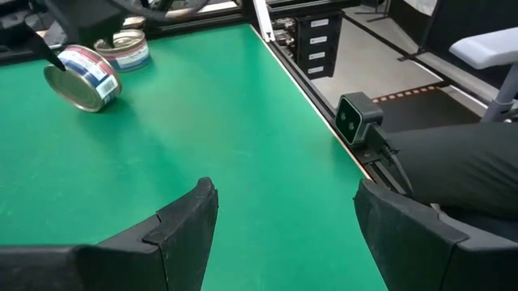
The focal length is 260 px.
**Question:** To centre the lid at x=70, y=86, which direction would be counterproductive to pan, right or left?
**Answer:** Right.

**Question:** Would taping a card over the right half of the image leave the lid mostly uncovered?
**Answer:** Yes.

